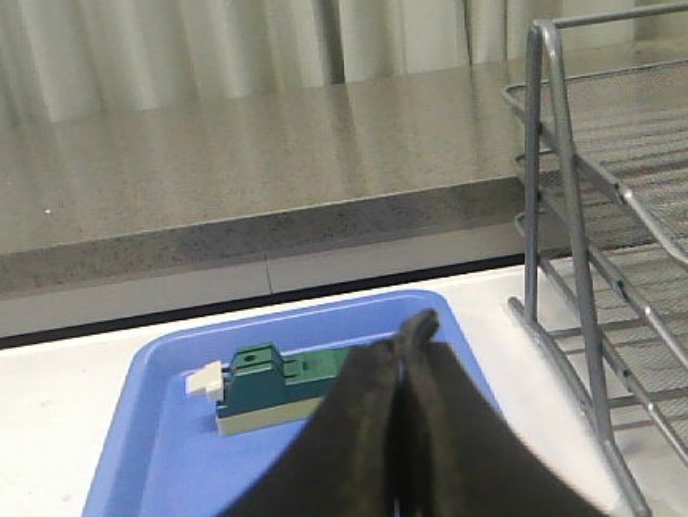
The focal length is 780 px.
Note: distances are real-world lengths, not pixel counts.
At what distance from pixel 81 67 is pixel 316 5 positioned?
1.248 feet

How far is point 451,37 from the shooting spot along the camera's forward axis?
1219 millimetres

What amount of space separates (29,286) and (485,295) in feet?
1.400

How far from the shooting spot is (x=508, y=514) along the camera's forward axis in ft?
0.234

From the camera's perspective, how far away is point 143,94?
1231 mm

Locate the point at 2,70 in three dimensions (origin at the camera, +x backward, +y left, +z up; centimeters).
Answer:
(-125.2, 53.3, 29.5)

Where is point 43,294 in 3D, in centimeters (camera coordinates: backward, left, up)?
(-76.0, 28.1, -3.2)

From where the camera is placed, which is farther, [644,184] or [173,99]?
[173,99]

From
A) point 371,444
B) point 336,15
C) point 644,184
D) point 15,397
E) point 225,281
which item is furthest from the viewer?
point 336,15

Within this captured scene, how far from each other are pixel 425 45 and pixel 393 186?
54.0cm

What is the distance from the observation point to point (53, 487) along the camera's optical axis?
1.849 feet

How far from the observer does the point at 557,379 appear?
1.921ft

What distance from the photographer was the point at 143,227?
75.2 centimetres

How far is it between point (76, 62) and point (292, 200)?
2.119 feet

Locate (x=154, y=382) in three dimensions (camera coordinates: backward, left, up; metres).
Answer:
(-0.637, 0.149, -0.098)

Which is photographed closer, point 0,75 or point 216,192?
point 216,192

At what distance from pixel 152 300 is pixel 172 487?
0.266 meters

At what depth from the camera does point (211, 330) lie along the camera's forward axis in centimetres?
67.2

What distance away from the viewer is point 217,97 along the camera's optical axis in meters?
1.258

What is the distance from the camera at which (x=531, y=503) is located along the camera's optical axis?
0.073 m

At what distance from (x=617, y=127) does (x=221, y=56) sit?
30.06 inches

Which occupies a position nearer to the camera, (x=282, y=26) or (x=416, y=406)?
(x=416, y=406)

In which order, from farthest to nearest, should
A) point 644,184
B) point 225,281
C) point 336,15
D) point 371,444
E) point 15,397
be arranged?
point 336,15 → point 225,281 → point 15,397 → point 644,184 → point 371,444
